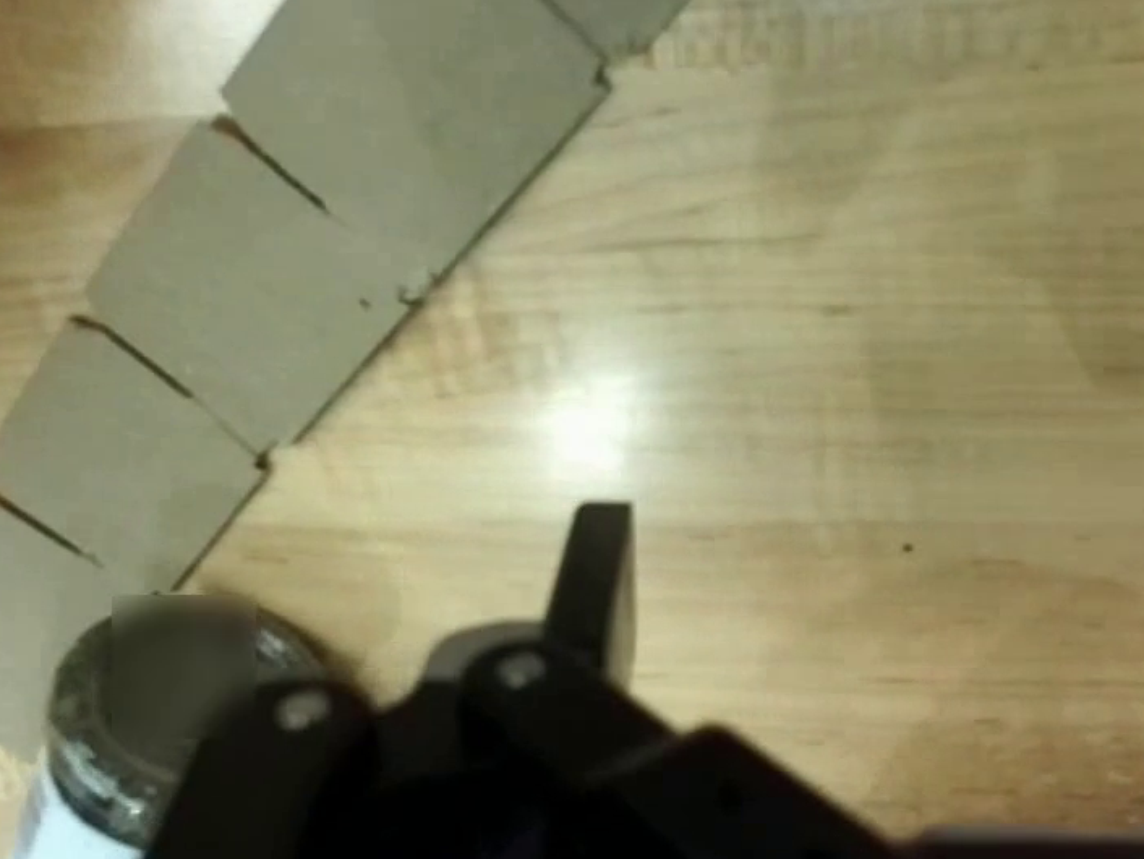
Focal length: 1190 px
If air were blown at the cardboard strip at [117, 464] from the photo's middle outward, which way would the cardboard strip be pushed, left or right?
Answer: left
Which direction, left or right, would you tug the jar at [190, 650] to get it farther from the middle of the image?
Answer: left
In normalised coordinates running from -1 at the left edge to +1 at the right edge, is the jar's horizontal coordinate negative or positive?
Answer: negative
